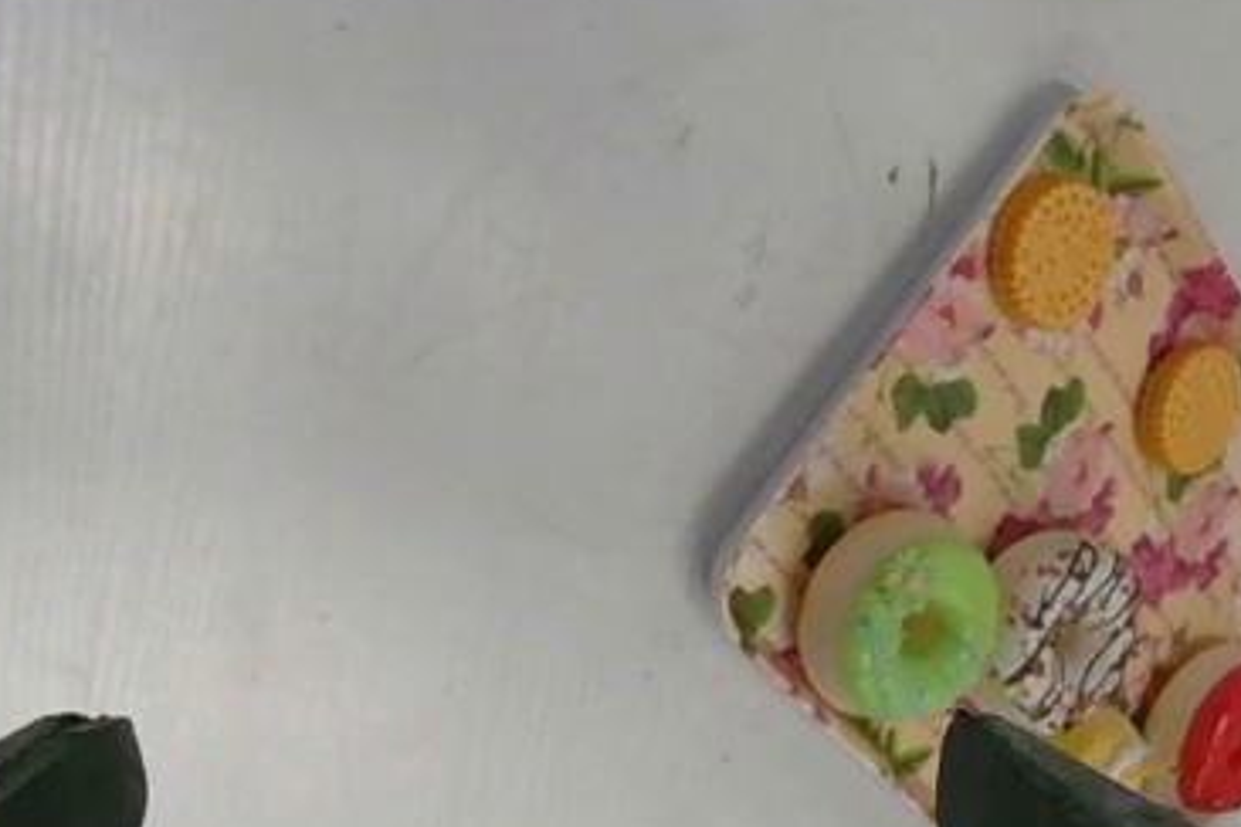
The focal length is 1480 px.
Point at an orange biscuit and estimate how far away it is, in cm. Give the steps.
Pixel: (1056, 232)
Opposite edges: (1032, 327), (1069, 180)
Apparent size = sqrt((1069 - 1032)^2 + (327 - 180)^2) = 152 px
Physical size ≈ 4.7 cm
Depth = focal length * physical size / apparent size = 1480 * 4.7 / 152 = 45.8 cm
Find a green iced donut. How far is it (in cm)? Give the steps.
Pixel: (896, 598)
Opposite edges: (900, 513), (900, 720)
Apparent size = 720 - 513 = 207 px
Physical size ≈ 6.6 cm
Depth = focal length * physical size / apparent size = 1480 * 6.6 / 207 = 47.2 cm
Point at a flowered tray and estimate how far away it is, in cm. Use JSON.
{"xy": [974, 428], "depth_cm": 49.0}
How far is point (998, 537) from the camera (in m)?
0.51
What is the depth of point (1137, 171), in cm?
48.3
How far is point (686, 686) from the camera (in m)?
0.47
